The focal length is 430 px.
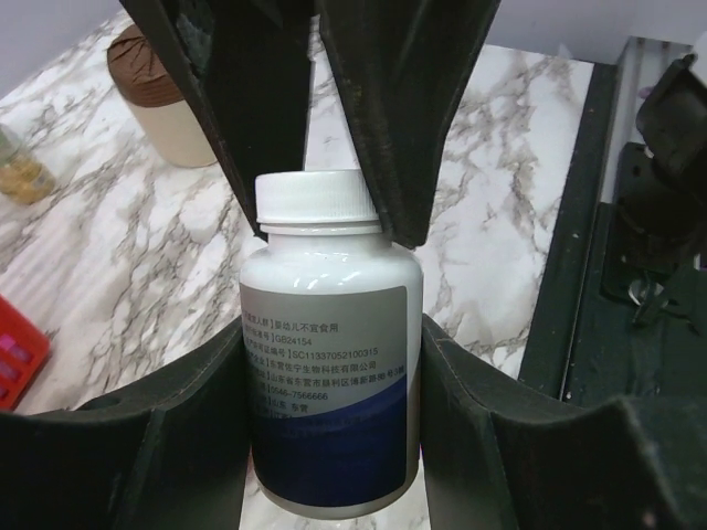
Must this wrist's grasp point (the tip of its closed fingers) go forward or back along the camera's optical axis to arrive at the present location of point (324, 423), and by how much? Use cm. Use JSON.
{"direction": "back", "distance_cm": 4.7}

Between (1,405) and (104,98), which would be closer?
(1,405)

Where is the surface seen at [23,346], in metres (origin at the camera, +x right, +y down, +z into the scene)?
(-0.255, 0.058, 0.328)

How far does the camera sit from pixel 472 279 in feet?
1.257

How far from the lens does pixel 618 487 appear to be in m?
0.038

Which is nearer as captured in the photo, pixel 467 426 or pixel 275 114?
pixel 467 426

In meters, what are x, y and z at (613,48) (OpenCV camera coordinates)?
(0.343, -0.297, 0.571)

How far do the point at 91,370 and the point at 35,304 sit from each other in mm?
98

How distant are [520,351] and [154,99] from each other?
0.396 meters

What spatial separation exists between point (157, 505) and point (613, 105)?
23.39 inches

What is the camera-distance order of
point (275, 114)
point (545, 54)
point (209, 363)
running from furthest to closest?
point (545, 54) > point (275, 114) > point (209, 363)

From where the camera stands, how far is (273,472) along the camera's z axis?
0.364 ft

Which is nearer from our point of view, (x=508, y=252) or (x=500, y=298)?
(x=500, y=298)

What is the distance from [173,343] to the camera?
1.193 ft

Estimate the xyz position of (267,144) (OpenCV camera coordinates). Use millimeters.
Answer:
(-25, -35, 120)

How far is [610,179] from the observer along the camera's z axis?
0.439 m

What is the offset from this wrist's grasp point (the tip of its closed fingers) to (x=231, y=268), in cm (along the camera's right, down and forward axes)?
(-11.0, -2.0, 25.3)

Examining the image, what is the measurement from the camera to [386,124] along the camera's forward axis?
0.089 meters

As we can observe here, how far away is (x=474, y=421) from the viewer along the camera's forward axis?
0.070 metres

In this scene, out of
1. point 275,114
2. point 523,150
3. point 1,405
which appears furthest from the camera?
point 523,150

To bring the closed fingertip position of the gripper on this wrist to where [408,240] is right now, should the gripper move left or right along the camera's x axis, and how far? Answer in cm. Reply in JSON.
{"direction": "right", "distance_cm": 1.9}

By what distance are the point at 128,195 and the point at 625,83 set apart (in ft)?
1.952

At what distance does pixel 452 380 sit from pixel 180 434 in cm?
5.3

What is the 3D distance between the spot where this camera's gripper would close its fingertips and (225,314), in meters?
0.252

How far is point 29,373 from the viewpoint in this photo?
33.9 cm

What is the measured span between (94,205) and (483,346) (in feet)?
1.361

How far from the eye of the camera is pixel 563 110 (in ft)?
1.638
